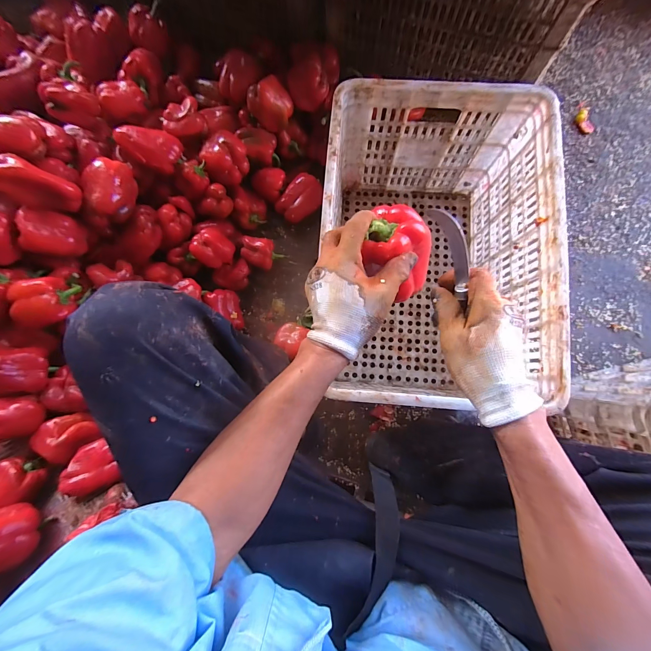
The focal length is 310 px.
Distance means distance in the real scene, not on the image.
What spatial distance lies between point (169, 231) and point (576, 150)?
3.139 feet

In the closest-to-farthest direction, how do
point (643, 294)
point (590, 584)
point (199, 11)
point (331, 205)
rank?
1. point (590, 584)
2. point (331, 205)
3. point (643, 294)
4. point (199, 11)

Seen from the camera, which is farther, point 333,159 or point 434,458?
point 434,458

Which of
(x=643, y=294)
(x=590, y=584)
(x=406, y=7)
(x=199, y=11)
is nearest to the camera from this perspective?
(x=590, y=584)

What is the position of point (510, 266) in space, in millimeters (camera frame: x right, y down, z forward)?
(332, -105, 556)

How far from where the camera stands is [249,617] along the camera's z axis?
0.216 meters

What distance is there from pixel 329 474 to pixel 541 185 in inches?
25.63

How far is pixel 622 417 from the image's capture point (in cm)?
52.5

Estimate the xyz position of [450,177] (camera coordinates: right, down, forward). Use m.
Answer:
(0.273, -0.324, 0.676)

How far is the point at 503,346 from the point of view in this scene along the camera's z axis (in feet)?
1.813

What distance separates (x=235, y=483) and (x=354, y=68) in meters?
0.899

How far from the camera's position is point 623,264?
681mm

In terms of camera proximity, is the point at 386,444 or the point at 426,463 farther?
the point at 386,444

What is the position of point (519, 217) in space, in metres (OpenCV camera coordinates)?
(0.339, -0.189, 0.542)

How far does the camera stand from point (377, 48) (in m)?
0.692

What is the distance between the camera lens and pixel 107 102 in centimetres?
65.1

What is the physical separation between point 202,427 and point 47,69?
0.888m

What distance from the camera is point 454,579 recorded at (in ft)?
1.070

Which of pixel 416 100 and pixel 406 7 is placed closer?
pixel 416 100

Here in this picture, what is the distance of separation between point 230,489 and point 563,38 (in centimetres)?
89.9

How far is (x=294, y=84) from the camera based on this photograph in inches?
25.89

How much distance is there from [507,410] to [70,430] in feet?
2.377

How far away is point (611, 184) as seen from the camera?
711mm
